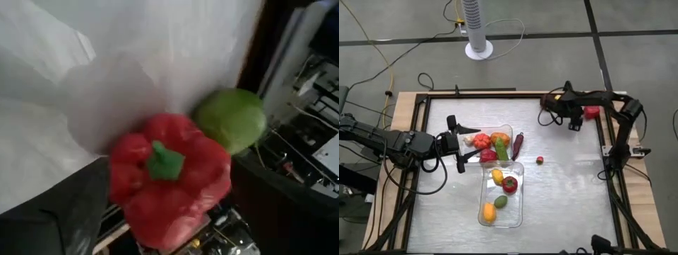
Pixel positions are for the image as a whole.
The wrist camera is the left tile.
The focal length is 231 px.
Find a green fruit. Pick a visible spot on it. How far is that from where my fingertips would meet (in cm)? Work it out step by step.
Where the fingertips would meet: pixel (169, 167), depth ≈ 10.9 cm
Green fruit: pixel (230, 118), depth ≈ 16.1 cm
Ahead = object depth − fingertip depth = 16.1 − 10.9 = 5.2 cm
Right of the fingertips ≈ 4.8 cm
Down from the fingertips ≈ -2.5 cm
Distance = √(ahead² + right² + down²) = √(5.2² + 4.8² + (-2.5)²) = 7.5 cm
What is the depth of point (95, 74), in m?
0.10
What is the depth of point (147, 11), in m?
0.10
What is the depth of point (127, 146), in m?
0.13
